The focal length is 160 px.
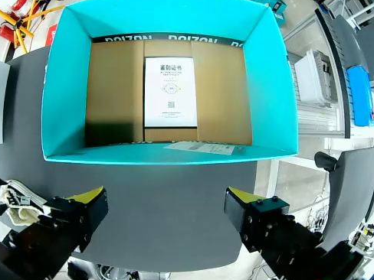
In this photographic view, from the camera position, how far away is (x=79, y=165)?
322mm

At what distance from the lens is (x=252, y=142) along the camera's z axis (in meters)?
0.369

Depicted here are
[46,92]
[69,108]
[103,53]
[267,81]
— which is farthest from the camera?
[103,53]

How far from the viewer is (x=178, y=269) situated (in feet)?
1.217

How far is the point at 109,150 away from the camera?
0.849 feet

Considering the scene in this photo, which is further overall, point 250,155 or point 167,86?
point 167,86

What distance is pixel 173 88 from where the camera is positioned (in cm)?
34.3

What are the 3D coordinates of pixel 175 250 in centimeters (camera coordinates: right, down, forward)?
(-2.1, 30.2, 36.4)

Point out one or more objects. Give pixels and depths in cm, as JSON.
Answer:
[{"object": "printed sheet", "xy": [170, 90], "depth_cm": 34.2}, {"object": "lettered shoebox", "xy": [67, 83], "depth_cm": 22.8}]

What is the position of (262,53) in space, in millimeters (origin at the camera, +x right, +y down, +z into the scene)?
(164, -176, 278)

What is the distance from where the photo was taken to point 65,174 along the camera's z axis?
1.036ft

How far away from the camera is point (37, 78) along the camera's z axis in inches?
11.35

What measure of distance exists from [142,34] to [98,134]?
0.253 m

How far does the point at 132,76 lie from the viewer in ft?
1.080

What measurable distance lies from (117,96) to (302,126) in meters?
0.743

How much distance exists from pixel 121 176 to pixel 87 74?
25.8 cm

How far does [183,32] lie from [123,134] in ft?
0.881

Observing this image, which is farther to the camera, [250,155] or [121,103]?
[121,103]
